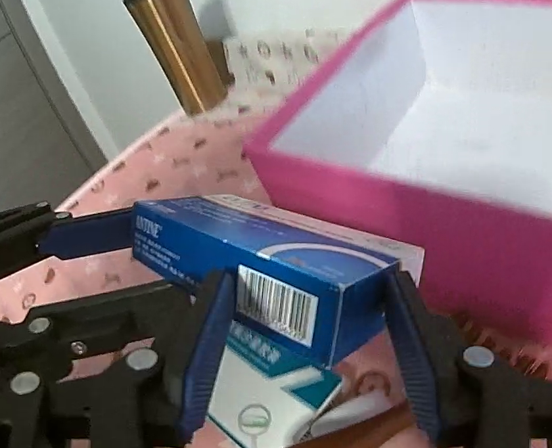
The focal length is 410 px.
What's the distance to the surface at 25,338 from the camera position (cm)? Approx. 9.6 cm.
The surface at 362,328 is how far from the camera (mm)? Approx. 110 mm.
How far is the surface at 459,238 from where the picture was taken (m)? Approx. 0.161 m.
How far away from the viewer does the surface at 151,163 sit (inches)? Approx. 18.6 in.
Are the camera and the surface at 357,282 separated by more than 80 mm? Yes.
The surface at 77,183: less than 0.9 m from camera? No.
